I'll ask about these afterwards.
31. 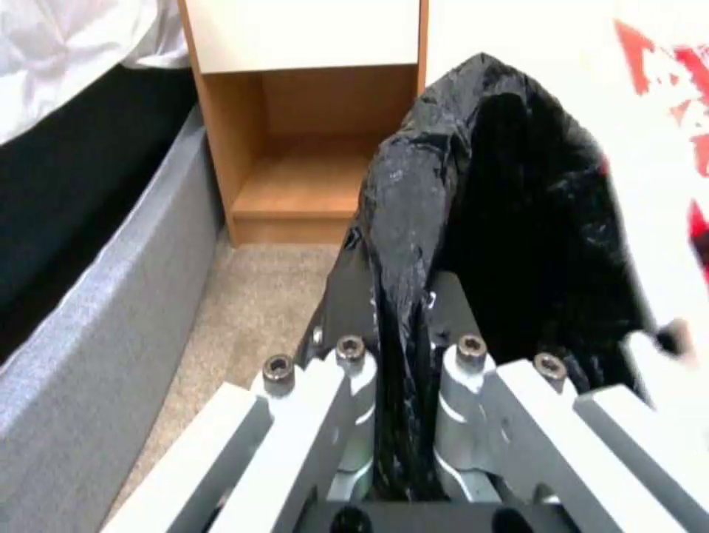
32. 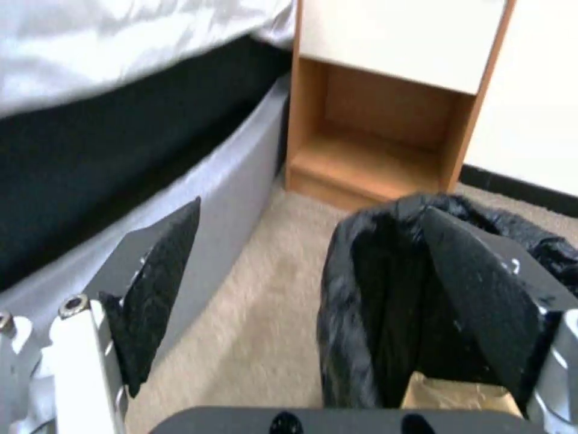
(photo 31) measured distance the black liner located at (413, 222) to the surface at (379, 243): 0.012m
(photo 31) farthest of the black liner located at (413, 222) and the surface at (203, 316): The surface at (203, 316)
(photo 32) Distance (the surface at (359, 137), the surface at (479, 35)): 0.427m
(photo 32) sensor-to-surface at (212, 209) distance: 0.467m
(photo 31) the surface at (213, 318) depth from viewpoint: 0.648m
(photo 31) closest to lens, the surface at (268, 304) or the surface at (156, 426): The surface at (156, 426)
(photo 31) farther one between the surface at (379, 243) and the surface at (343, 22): The surface at (343, 22)
